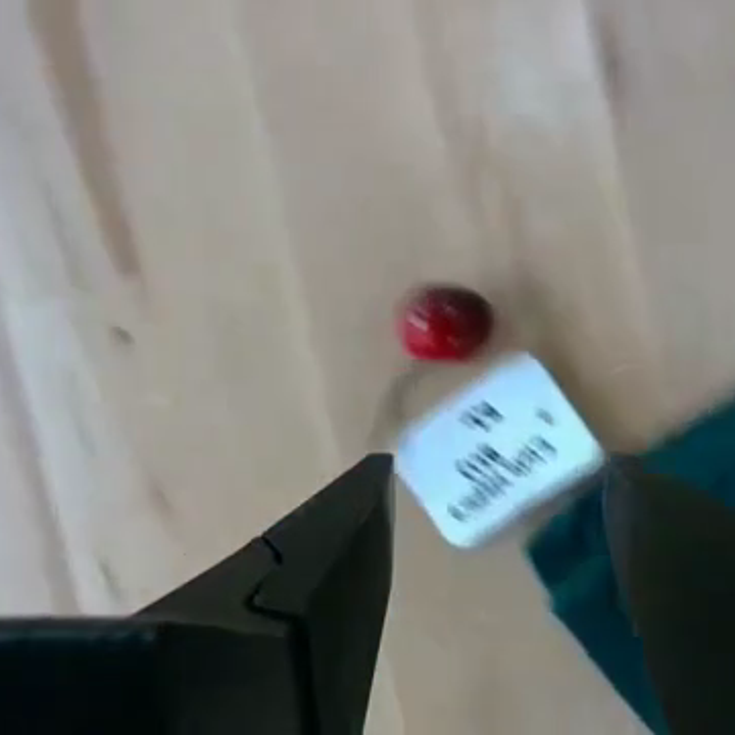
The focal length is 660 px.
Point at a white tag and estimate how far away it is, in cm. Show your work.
Location: (503, 448)
Opposite edges: (421, 504), (569, 402)
Size in the image = √((569 − 421)² + (504 − 402)²) = 180 px
True size ≈ 5.0 cm
Depth = focal length × true size / size in the image = 660 × 5.0 / 180 = 18.3 cm
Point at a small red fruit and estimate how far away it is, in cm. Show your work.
Location: (444, 325)
Opposite edges: (401, 323), (493, 323)
Size in the image = 493 − 401 = 92 px
True size ≈ 2.3 cm
Depth = focal length × true size / size in the image = 660 × 2.3 / 92 = 16.5 cm
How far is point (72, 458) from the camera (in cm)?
19.3
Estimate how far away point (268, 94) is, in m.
0.180
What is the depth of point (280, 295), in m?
0.184
